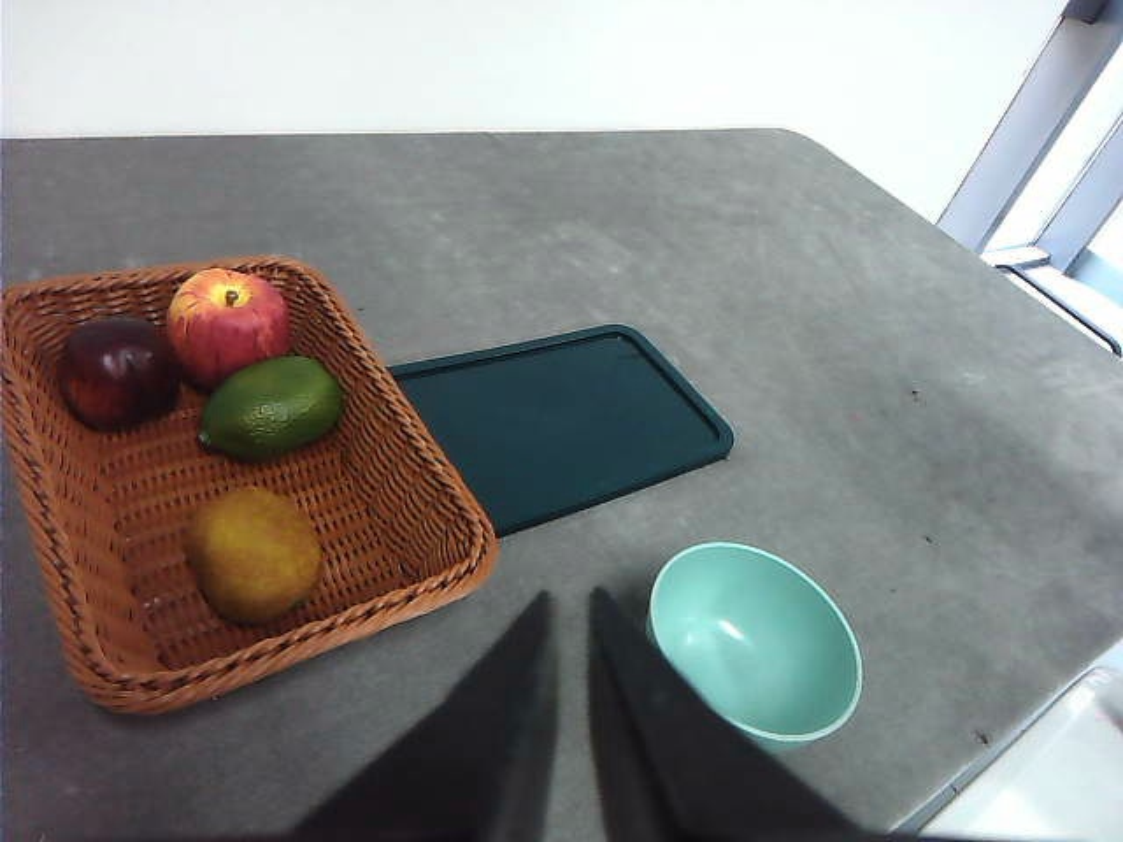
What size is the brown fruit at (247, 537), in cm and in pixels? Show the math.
True size ≈ 6.7 cm
Opposite edges: (228, 492), (281, 614)
Apparent size = √((281 − 228)² + (614 − 492)²) = 133 px
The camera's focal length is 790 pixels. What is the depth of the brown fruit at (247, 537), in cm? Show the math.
Depth = focal length × true size ÷ apparent size = 790 × 6.7 ÷ 133 = 39.8 cm
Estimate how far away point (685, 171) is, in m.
1.010
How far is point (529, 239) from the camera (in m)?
0.784
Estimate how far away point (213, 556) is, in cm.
38.3
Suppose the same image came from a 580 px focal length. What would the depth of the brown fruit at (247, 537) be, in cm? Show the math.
Depth = focal length × true size ÷ apparent size = 580 × 6.7 ÷ 133 = 29.2 cm
